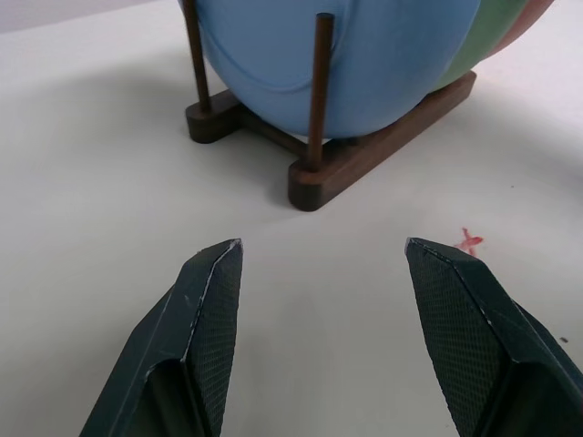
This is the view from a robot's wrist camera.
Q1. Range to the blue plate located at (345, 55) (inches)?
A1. 5.9 in

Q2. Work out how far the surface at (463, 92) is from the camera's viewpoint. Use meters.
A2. 0.286 m

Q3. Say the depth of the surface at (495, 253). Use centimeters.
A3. 18.3 cm

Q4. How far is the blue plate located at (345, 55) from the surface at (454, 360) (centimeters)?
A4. 12.5 cm

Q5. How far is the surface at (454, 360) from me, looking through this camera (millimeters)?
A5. 75 mm

